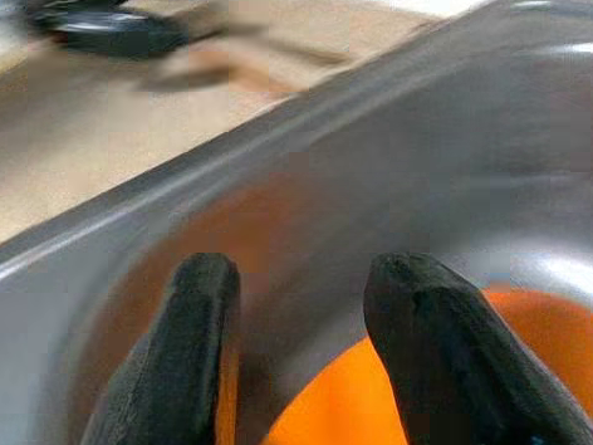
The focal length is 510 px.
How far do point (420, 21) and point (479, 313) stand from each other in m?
0.323

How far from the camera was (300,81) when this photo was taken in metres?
0.311

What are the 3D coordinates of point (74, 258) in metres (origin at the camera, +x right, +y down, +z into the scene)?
(-0.095, 0.015, 0.211)

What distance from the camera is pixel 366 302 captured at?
105 mm

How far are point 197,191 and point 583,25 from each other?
0.250m

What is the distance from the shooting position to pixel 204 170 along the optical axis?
0.249 m

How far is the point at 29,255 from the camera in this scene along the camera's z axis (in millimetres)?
215

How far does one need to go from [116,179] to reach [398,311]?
20.5 centimetres

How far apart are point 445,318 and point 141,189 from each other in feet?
0.648

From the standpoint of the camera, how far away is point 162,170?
0.253 meters

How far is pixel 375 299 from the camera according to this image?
10.0cm

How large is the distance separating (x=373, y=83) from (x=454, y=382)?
0.258 m

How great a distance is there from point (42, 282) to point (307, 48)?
232 mm

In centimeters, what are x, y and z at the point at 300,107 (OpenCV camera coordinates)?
(0.2, -6.6, 28.7)

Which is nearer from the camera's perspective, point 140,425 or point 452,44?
point 140,425

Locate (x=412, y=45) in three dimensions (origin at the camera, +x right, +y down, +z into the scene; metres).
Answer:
(0.074, -0.113, 0.327)

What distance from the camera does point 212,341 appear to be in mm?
67

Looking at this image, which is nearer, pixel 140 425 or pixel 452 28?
pixel 140 425

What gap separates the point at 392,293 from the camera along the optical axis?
0.089 metres

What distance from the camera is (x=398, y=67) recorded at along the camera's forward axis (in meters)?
0.312
